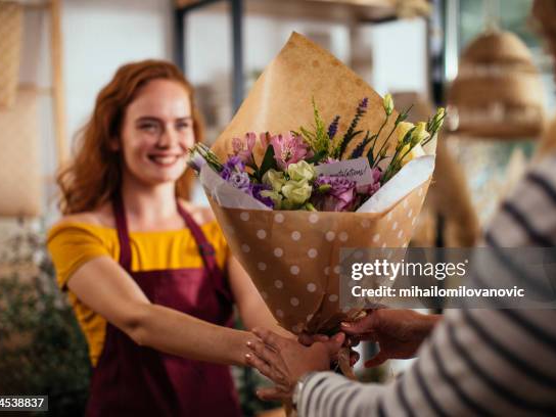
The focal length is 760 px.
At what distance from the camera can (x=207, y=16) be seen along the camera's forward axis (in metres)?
3.66

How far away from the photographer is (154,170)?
6.18 ft

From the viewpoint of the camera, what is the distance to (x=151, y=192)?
6.35 feet

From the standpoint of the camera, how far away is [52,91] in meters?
3.38

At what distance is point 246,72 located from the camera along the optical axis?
11.9ft

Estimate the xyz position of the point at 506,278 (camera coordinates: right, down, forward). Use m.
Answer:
(0.21, 0.06, 0.69)

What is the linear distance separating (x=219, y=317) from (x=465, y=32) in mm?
3954

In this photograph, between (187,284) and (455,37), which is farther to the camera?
(455,37)

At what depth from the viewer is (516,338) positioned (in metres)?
0.67

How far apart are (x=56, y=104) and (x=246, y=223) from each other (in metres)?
2.47

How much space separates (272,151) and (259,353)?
32 cm

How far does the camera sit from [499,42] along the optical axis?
11.8 ft

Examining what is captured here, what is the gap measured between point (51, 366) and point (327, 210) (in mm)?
2027

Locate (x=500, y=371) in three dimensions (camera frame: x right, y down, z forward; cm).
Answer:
(20, 15, 68)

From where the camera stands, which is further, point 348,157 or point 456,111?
point 456,111

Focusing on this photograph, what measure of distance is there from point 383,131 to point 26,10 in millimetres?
2551

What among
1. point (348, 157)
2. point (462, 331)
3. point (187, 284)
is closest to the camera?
point (462, 331)

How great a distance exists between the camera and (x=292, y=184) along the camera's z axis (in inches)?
43.7

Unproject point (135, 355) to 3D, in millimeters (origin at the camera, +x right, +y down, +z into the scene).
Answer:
(-337, 346, 1787)

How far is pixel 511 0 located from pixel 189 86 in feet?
13.7

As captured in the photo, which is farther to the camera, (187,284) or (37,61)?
(37,61)

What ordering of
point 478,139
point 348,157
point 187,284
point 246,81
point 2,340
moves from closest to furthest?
1. point 348,157
2. point 187,284
3. point 2,340
4. point 246,81
5. point 478,139

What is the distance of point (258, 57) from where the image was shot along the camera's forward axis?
3790 mm
